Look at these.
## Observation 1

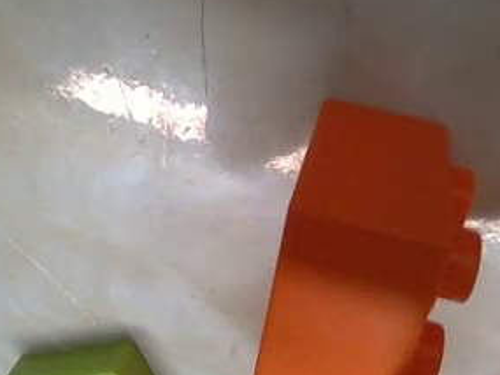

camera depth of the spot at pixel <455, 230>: 3.5 in
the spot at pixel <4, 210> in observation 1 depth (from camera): 5.3 in
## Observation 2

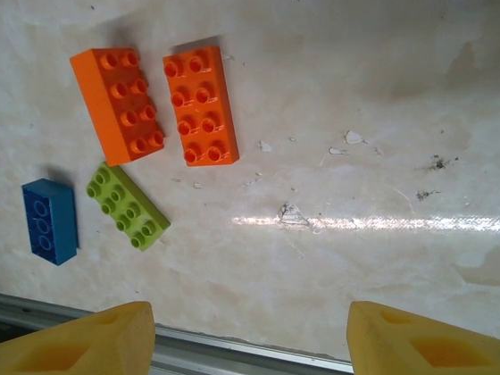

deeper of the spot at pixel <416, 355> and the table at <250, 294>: the table at <250, 294>
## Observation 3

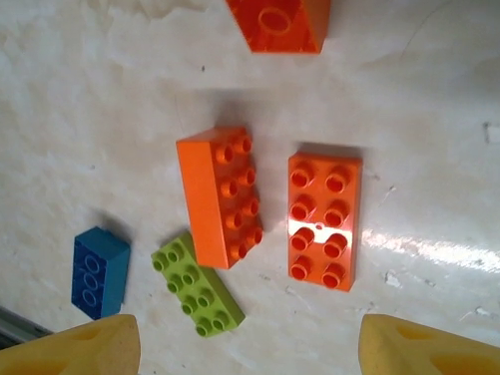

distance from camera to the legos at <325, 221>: 6.8 in
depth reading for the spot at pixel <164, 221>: 9.6 in
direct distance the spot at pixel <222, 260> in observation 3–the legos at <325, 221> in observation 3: 2.1 in
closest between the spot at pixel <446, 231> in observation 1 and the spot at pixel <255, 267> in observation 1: the spot at pixel <446, 231> in observation 1
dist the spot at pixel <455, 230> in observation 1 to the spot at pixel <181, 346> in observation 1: 2.8 in
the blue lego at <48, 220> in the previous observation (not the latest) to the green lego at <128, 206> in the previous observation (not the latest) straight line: 3.3 in
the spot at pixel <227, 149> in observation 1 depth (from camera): 4.5 in
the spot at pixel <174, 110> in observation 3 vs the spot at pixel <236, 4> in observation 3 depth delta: 2.6 in
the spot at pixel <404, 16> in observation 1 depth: 3.8 in
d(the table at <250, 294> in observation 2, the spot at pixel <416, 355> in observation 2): 7.2 in
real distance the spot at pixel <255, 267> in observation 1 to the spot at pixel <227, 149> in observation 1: 0.9 in
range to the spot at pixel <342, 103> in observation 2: 6.7 in
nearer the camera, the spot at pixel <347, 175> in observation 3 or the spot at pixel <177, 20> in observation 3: the spot at pixel <347, 175> in observation 3
